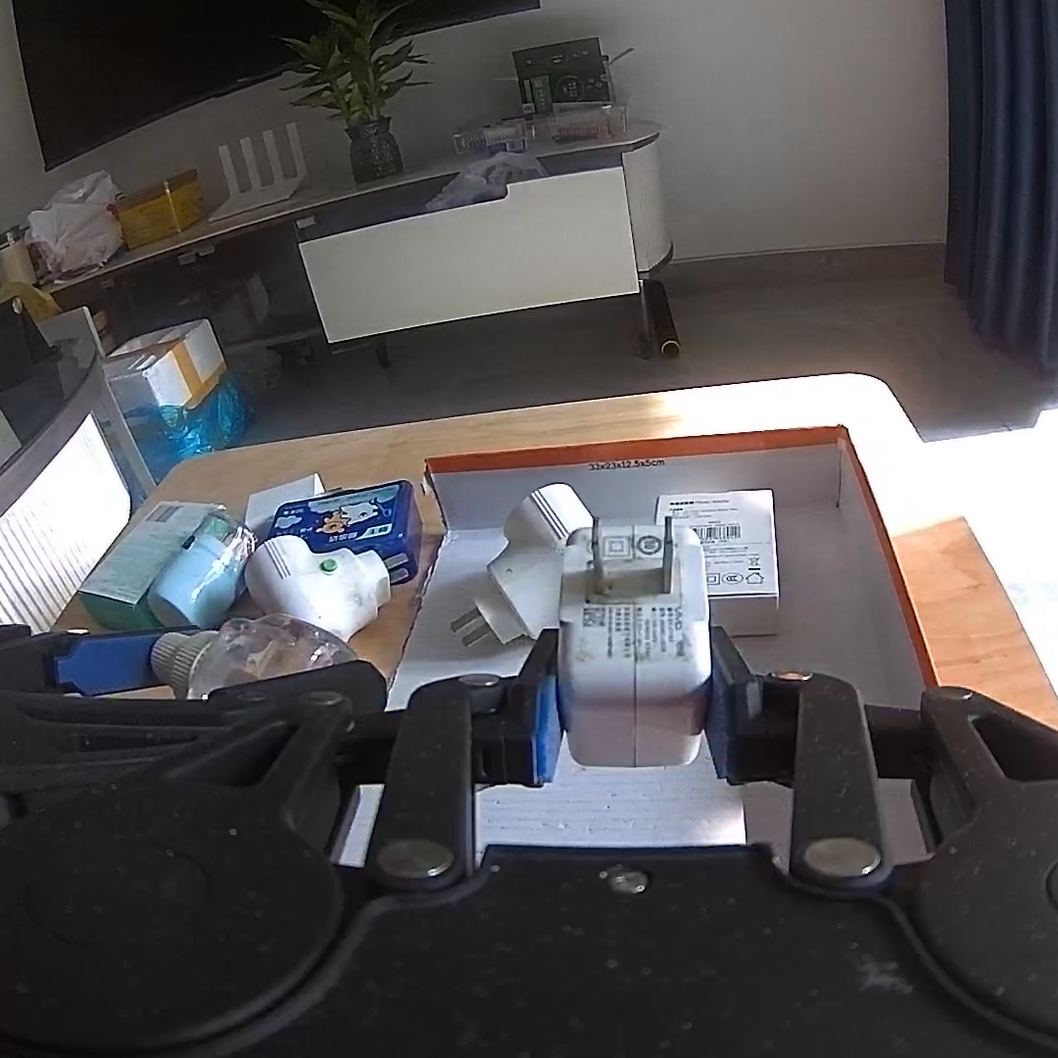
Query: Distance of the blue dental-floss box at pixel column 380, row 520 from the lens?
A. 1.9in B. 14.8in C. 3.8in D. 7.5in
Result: B. 14.8in
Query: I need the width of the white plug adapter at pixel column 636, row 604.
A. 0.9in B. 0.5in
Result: A. 0.9in
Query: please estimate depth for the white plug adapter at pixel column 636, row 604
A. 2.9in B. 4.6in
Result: B. 4.6in
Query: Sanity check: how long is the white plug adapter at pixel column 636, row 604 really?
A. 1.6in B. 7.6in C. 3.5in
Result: A. 1.6in
